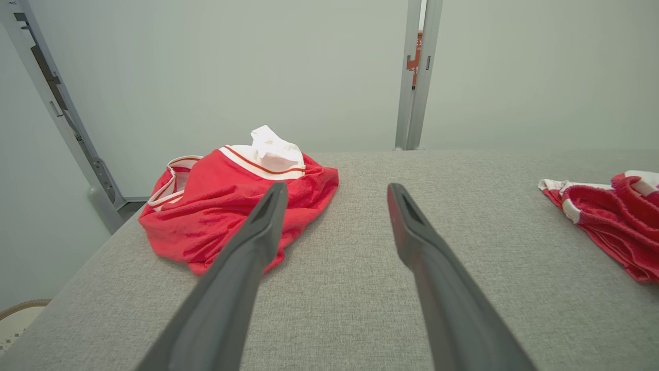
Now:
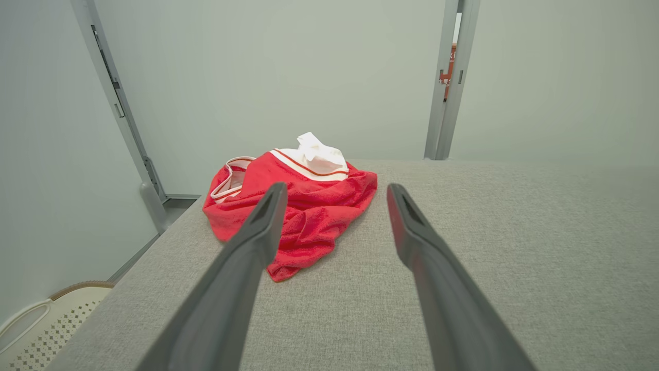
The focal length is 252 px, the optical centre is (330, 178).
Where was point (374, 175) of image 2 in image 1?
[333, 171]
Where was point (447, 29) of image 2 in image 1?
[413, 15]
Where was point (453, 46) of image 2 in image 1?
[419, 33]
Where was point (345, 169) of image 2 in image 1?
[301, 165]
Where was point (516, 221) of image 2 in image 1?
[482, 214]
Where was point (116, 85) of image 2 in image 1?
[56, 80]
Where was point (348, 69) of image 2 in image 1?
[312, 56]
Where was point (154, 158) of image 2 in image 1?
[107, 160]
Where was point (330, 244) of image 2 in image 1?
[282, 252]
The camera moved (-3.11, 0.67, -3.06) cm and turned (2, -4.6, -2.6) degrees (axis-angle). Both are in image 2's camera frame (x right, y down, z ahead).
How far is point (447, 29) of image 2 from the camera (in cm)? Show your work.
Same point in image 1: (413, 15)
Lens distortion: small
With the camera's turn undone = (413, 15) rotated by (-2, 4.6, 2.6) degrees = (441, 27)
Parallax in x = 441 - 447 = -6 px, too small to triangulate
Estimated depth ~ 63.2 cm
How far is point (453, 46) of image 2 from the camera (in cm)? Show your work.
Same point in image 1: (419, 33)
Lens distortion: small
With the camera's turn undone = (419, 33) rotated by (-2, 4.6, 2.6) degrees = (447, 45)
Parallax in x = 447 - 453 = -6 px, too small to triangulate
Estimated depth ~ 65.2 cm
